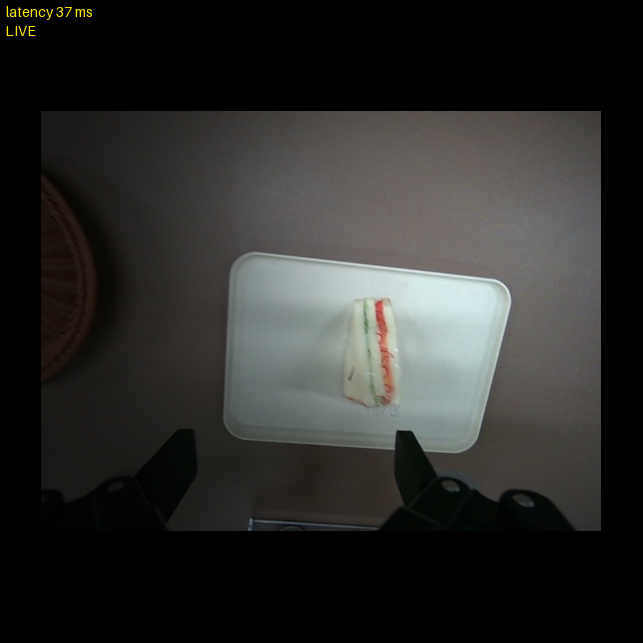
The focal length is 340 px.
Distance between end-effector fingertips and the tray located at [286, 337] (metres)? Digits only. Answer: 0.306
